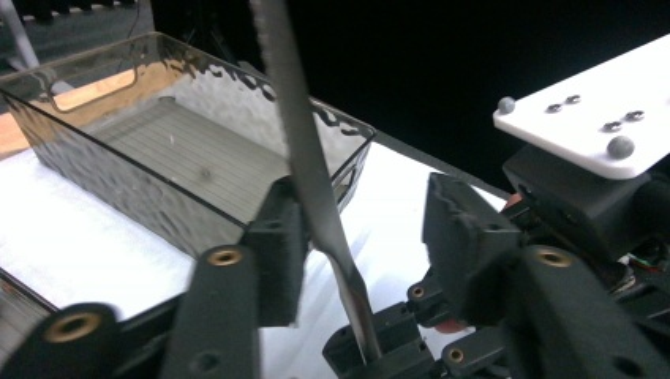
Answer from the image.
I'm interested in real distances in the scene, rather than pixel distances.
Q: What distance separates pixel (394, 180) from pixel (161, 35)? Tell me briefly.
A: ~0.288 meters
Q: If I'm looking through this camera, how far away is pixel (106, 278)? Tell me briefly.
A: Maybe 0.242 meters.
Q: Say which is nearer to the lens: pixel (161, 35) or pixel (558, 48). Tell me briefly.
A: Pixel (161, 35) is in front.
Q: Determine whether pixel (308, 345) is located at a distance greater than 0.17 meters from the camera. Write 1 for yes and 0 for no.
A: 1
Q: depth from camera for pixel (130, 35)
Tell me briefly.
A: Depth: 1.759 meters.
